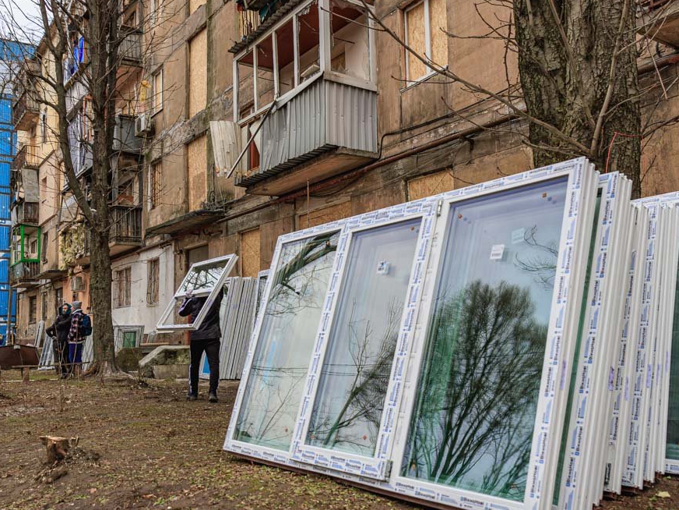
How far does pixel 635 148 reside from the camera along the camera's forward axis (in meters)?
4.29

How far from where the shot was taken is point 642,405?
3536 millimetres

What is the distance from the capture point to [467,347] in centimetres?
341

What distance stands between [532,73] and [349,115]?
273 inches

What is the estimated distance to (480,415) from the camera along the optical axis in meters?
3.15

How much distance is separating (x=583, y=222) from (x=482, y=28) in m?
7.41

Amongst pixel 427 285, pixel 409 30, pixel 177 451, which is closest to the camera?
pixel 427 285

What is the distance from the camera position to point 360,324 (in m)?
4.15

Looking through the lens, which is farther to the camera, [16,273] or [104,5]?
[16,273]

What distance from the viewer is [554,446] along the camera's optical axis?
2.77 m

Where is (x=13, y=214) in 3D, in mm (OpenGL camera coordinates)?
(-20399, 2492, -37842)

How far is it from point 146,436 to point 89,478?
1.50 meters

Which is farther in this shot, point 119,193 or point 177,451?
point 119,193

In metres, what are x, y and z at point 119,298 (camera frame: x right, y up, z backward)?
(-8.06, -1.59, -22.04)

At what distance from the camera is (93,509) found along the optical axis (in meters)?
3.54

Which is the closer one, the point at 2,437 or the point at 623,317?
the point at 623,317

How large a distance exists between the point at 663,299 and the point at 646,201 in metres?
0.91

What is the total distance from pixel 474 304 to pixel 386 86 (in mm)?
8667

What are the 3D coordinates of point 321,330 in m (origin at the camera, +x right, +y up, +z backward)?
(-0.13, -0.55, -4.35)

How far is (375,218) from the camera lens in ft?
14.5

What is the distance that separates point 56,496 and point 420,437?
2440 mm

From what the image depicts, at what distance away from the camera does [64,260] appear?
26618mm

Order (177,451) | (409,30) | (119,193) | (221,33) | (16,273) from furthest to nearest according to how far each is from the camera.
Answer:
(16,273) → (119,193) → (221,33) → (409,30) → (177,451)
